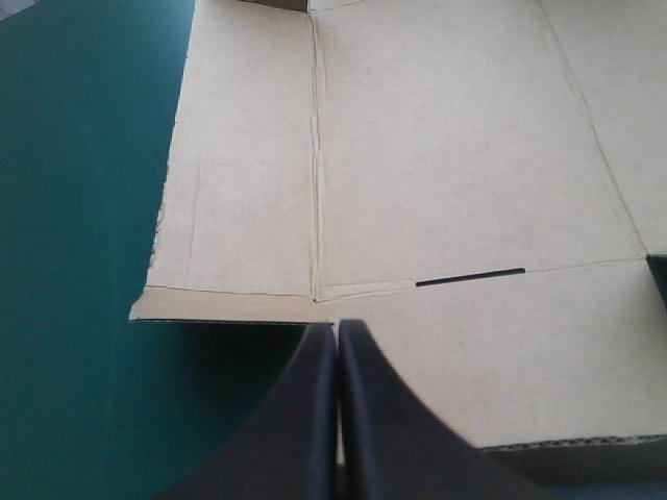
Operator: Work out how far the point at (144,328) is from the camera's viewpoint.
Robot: 334 mm
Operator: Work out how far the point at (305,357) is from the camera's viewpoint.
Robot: 97 mm
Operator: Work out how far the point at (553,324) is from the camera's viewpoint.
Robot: 267 mm
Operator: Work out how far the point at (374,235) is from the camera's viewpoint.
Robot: 324 mm
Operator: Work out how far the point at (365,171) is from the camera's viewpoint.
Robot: 354 mm
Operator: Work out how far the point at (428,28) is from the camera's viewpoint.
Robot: 412 mm
